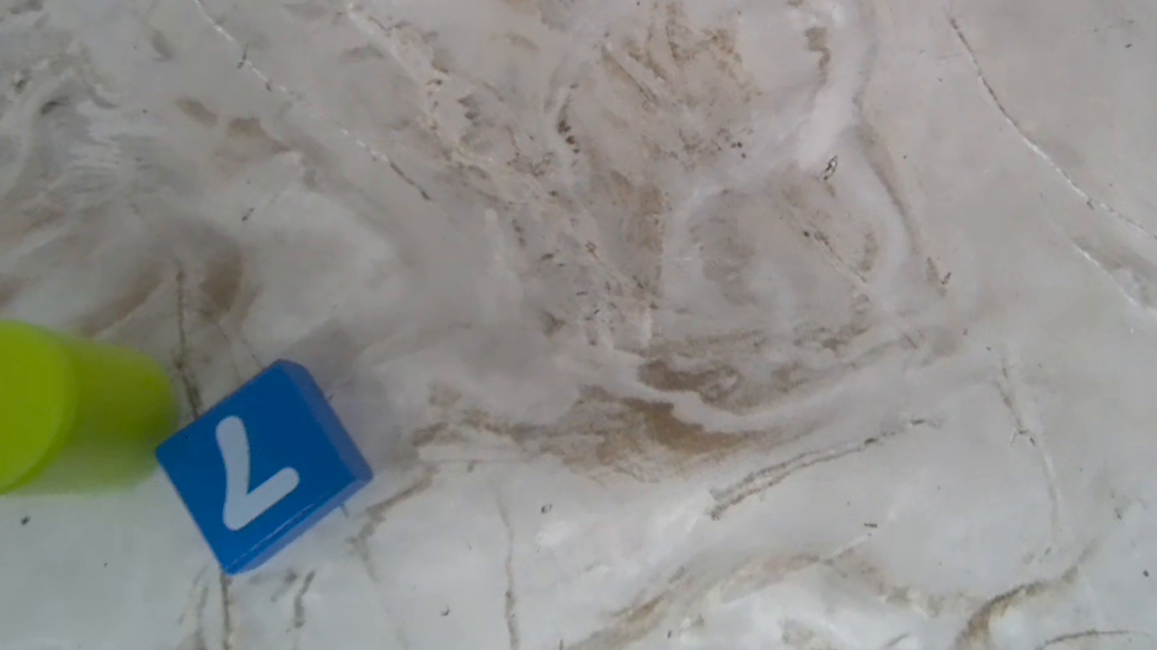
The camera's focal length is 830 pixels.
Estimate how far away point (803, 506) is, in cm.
19.1
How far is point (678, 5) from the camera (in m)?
0.212
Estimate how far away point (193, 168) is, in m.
0.197
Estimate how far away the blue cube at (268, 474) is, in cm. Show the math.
Physical span ≈ 3.0 cm
Edges: (219, 404), (305, 527)
Span in pixels = √((305 - 219)² + (527 - 404)²) = 150 px
Depth = focal length × physical span / span in pixels = 830 × 3.0 / 150 = 16.6 cm
